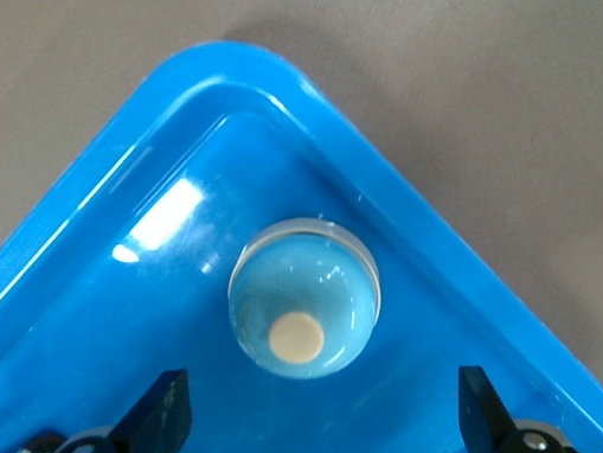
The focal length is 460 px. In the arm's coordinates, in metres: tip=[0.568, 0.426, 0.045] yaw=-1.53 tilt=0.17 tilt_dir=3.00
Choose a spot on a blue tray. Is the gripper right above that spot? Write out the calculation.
Blue tray: pixel (78, 326)
Going straight down, the gripper lands at: (324, 362)
Gap right in the picture ≈ -0.115 m
Gap up in the picture ≈ -0.005 m (as if seen from straight overhead; perspective puts the point's pixel above the landing spot)
Picture right, in the arm's axes = (cos(yaw), sin(yaw)) = (cos(-1.53), sin(-1.53)) = (0.041, -0.999)
Picture up, in the arm's axes = (-sin(yaw), cos(yaw)) = (0.999, 0.041)
Move = gap right * picture right + gap up * picture up = -0.115 * (0.041, -0.999) + (-0.005) * (0.999, 0.041) = (-0.010, 0.115) m
New position = tip + move = (0.568, 0.426) + (-0.010, 0.115) = (0.558, 0.541) m
Distance to move = sqrt((-0.010)^2 + 0.115^2) = 0.115 m
Lined up (within 0.02 m)? 0.115 >= 0.02, so no
